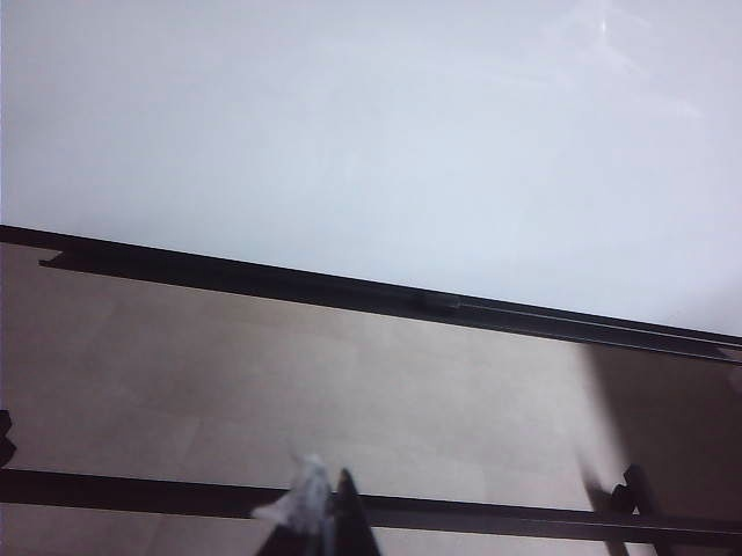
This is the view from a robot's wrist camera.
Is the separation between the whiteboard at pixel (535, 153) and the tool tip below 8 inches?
No.
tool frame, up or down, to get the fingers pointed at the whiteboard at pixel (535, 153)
Down.
